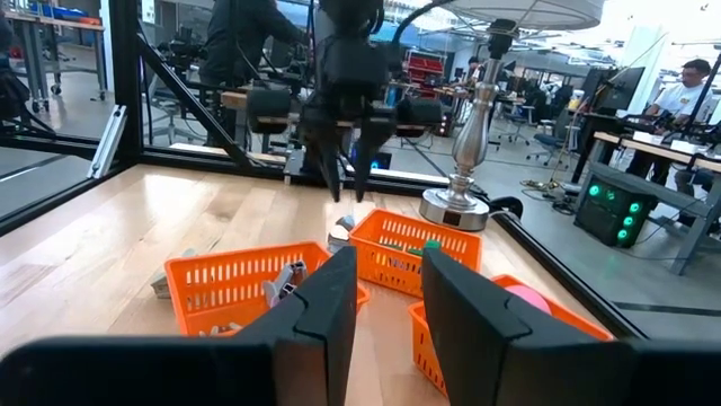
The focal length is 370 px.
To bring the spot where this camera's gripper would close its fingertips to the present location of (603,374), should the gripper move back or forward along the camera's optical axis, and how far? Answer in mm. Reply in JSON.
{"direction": "back", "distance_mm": 70}

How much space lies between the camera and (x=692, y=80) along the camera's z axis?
10.070 feet

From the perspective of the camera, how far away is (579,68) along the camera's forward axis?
408.4cm

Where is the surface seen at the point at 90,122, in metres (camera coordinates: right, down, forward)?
(-2.360, -0.696, 3.180)

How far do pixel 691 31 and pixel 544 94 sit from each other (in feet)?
4.302

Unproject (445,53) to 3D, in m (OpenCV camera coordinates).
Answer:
(0.926, -1.602, 3.948)

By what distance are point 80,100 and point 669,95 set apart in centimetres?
575.7

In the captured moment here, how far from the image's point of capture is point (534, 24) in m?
0.570

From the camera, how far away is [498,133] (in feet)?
15.193

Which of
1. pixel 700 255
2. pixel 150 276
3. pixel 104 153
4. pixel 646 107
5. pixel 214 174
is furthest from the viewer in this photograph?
pixel 646 107

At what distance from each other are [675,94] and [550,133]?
1428mm

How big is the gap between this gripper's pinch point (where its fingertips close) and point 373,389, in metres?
0.228

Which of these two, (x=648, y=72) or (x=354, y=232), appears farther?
(x=648, y=72)

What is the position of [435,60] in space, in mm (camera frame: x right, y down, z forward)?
(820, -1536, 3968)

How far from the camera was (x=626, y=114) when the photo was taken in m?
3.499

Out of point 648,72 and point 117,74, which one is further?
point 648,72

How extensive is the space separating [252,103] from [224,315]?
0.645 feet

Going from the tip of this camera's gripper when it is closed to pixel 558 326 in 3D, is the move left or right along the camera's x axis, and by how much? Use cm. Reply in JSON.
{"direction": "right", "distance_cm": 2.3}

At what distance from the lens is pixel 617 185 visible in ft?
9.800

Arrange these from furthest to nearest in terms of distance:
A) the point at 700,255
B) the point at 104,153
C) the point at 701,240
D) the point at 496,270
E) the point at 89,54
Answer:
the point at 89,54, the point at 700,255, the point at 701,240, the point at 104,153, the point at 496,270

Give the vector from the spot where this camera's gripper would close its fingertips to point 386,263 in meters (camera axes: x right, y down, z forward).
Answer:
(0.021, 0.053, 0.319)

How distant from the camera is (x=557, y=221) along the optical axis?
3.316m

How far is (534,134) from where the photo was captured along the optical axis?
14.550 ft

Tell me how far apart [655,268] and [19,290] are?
3.425m

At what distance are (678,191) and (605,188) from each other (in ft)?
2.150

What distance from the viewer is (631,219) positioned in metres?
2.916

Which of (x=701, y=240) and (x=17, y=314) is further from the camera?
(x=701, y=240)
